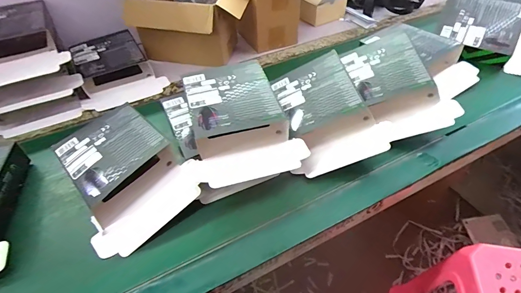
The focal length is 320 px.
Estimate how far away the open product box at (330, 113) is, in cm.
62.4
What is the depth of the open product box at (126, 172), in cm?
54.0
